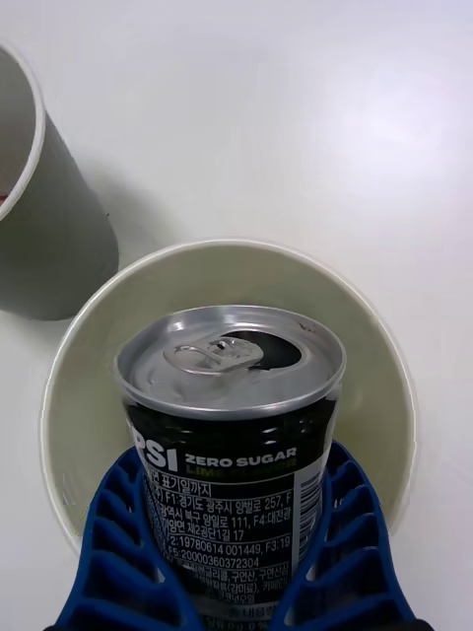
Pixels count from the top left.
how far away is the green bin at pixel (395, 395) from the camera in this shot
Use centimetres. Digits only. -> 22.2
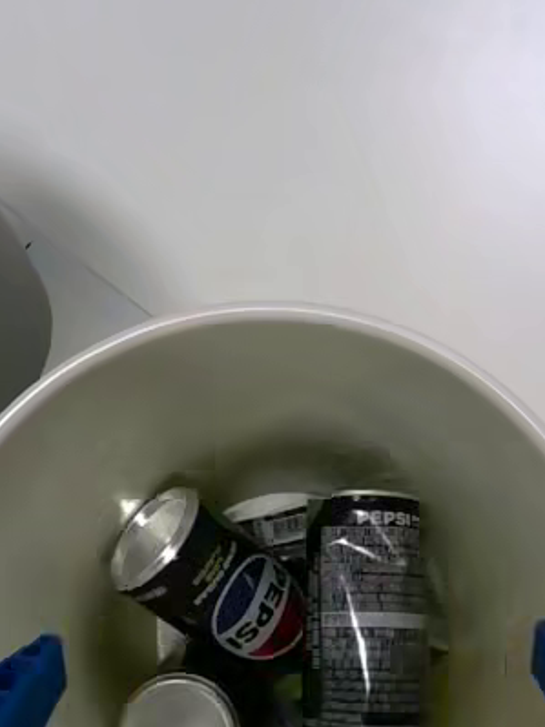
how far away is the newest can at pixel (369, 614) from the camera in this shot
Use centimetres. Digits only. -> 27.7
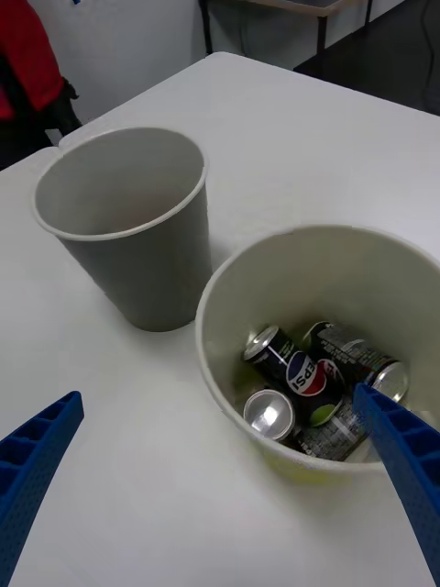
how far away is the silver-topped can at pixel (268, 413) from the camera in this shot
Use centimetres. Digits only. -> 34.8
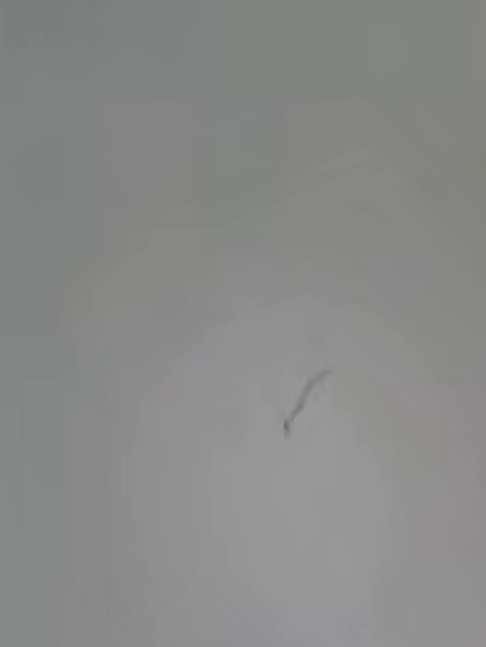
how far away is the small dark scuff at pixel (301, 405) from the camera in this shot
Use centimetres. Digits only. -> 33.5
